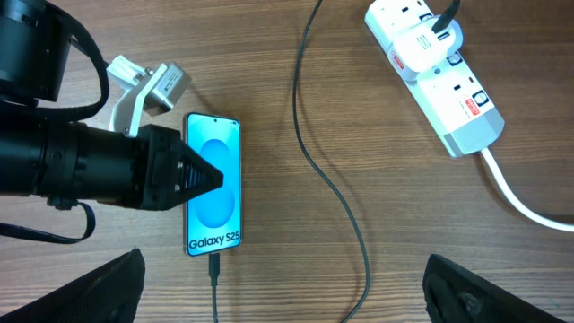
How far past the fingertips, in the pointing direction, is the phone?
22.4 centimetres

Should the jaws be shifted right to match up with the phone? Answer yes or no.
No

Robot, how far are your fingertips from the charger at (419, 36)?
29.3 centimetres

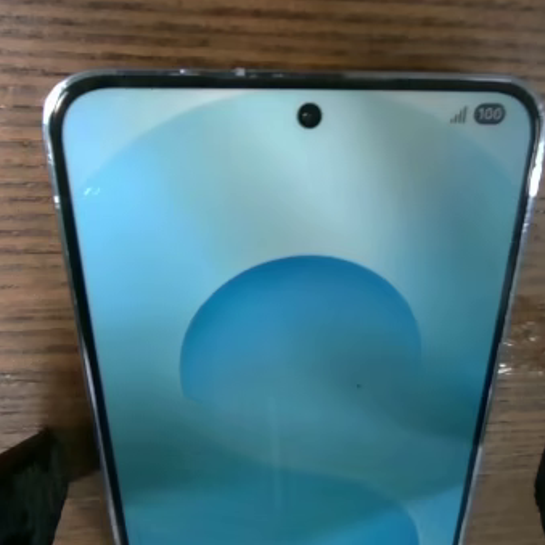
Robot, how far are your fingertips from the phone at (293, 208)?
4.8 centimetres

